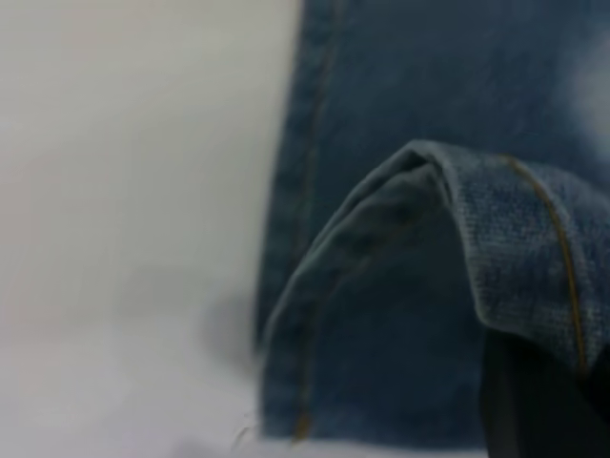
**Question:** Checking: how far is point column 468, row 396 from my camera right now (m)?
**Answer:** 0.186

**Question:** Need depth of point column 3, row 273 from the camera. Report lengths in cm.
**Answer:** 20.0

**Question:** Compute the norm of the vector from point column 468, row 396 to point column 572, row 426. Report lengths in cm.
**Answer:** 10.2

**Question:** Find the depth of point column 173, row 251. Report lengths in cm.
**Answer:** 20.7

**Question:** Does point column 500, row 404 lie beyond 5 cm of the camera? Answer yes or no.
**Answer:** Yes.

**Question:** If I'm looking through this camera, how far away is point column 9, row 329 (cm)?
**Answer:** 19.3

